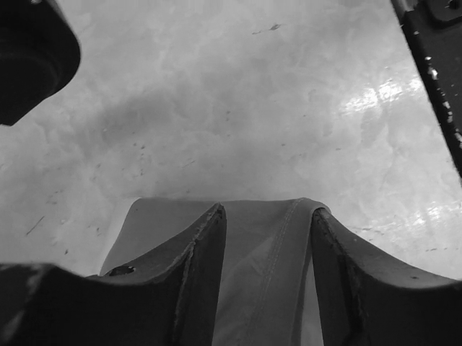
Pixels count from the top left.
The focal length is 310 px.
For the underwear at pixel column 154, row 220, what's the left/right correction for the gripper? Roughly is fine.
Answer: The lateral shift required before the jaws line up with the underwear at pixel column 154, row 220 is 3 inches left.
